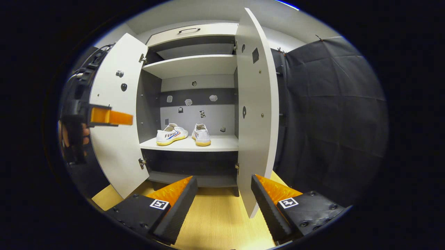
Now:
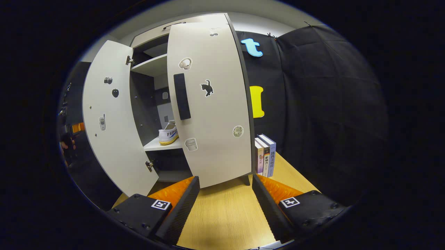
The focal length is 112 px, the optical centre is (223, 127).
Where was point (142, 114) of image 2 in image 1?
[145, 112]
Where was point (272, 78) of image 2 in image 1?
hidden
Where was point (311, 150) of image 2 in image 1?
[305, 168]
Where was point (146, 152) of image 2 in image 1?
[142, 150]
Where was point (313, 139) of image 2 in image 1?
[309, 158]
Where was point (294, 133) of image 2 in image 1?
[291, 151]
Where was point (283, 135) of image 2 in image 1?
[280, 153]
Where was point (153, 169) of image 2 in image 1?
[145, 167]
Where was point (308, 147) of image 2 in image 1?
[303, 165]
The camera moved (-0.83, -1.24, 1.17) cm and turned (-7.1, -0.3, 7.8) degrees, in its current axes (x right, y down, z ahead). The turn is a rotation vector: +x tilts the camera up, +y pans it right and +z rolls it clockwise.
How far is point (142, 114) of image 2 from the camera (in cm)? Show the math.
In image 1: (145, 112)
Lens distortion: too large to triangulate
Depth by eye ≈ 46.2 cm
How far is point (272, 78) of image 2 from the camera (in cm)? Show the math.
In image 1: hidden, so can't triangulate
Depth by eye ≈ 86.7 cm
